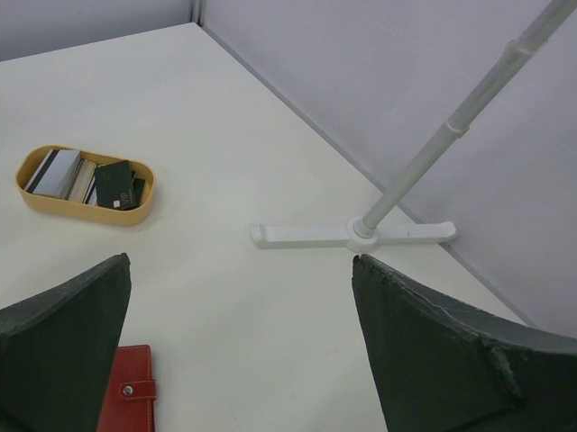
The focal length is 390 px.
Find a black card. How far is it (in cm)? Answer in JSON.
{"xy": [114, 189], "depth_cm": 56.9}
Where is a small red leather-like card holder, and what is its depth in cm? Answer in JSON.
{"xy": [130, 395], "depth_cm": 42.5}
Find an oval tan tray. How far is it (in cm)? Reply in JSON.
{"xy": [125, 218], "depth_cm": 55.9}
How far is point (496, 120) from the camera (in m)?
0.567
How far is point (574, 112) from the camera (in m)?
0.491
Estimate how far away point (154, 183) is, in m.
0.582
